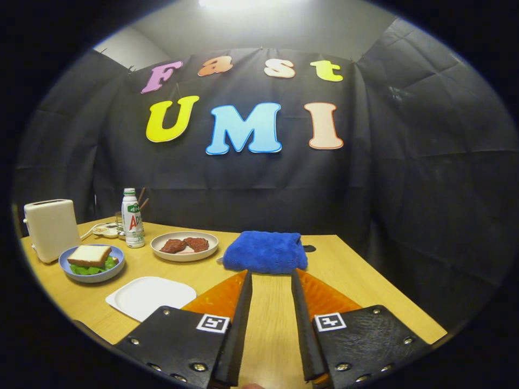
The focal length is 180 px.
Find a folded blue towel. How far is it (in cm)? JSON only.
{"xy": [266, 252], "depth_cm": 37.8}
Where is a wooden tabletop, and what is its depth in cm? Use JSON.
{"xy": [272, 319], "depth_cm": 21.2}
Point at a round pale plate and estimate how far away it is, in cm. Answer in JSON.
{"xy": [184, 246], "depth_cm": 46.9}
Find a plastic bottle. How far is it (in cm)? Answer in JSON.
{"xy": [132, 218], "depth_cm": 40.5}
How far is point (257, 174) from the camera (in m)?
0.74
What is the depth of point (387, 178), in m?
0.64
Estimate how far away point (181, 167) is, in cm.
73.3
